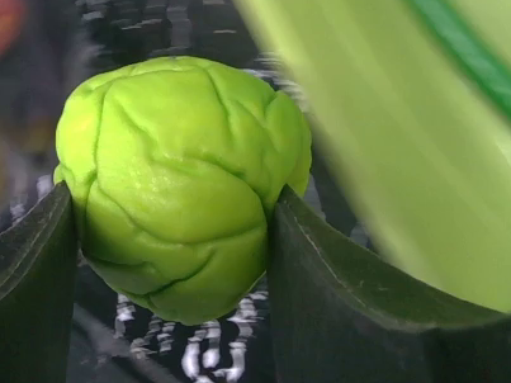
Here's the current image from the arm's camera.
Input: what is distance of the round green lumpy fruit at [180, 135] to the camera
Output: about 12 cm
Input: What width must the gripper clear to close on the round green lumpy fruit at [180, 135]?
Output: about 5 cm
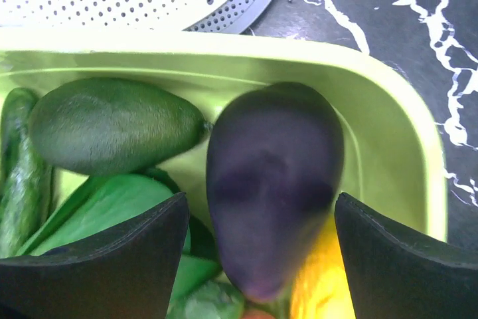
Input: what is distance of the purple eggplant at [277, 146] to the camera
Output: about 13 cm
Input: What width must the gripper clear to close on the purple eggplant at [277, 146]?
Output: about 7 cm
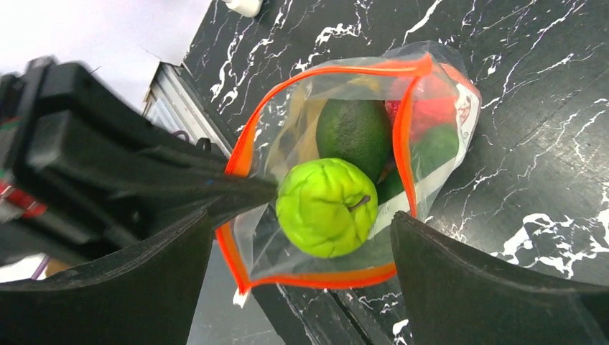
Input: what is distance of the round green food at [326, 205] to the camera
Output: about 19 cm
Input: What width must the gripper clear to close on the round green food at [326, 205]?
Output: about 6 cm
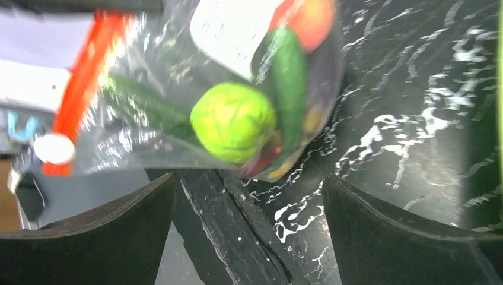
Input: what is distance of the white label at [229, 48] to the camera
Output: about 18 cm
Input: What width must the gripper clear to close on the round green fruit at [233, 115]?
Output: about 6 cm
